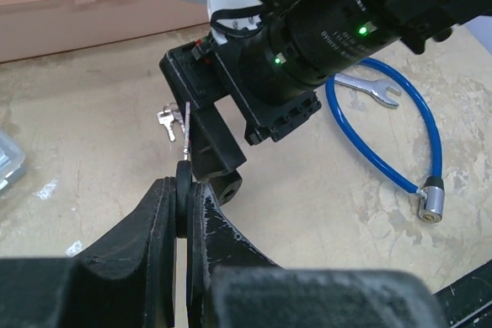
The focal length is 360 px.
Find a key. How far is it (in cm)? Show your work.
Location: (166, 119)
Edges: (162, 111), (175, 138)
Apparent span = √((175 − 162)² + (138 − 111)²) = 30 px
Physical span ≈ 3.8 cm
Distance = focal length × physical span ÷ apparent span = 360 × 3.8 ÷ 30 = 45.6 cm
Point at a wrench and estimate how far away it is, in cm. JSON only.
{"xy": [377, 88], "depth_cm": 54.1}
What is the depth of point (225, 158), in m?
0.275
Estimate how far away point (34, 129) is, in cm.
40.3
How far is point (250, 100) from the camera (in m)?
0.270
